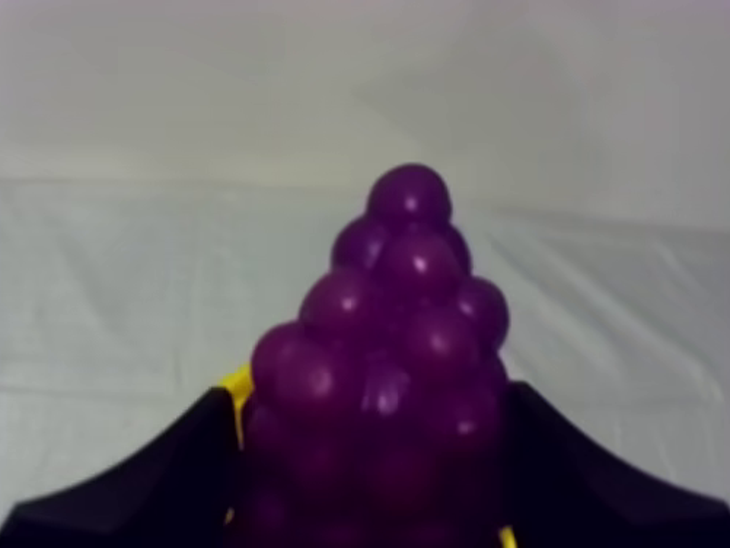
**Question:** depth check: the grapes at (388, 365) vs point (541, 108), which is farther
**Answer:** point (541, 108)

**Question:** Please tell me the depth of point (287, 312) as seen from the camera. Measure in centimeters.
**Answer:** about 44.2 cm

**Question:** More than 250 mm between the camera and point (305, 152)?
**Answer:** yes

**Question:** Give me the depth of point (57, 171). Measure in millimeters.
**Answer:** about 459 mm

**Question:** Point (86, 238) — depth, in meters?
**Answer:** about 0.442 m

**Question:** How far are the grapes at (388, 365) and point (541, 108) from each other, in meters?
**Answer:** about 0.406 m

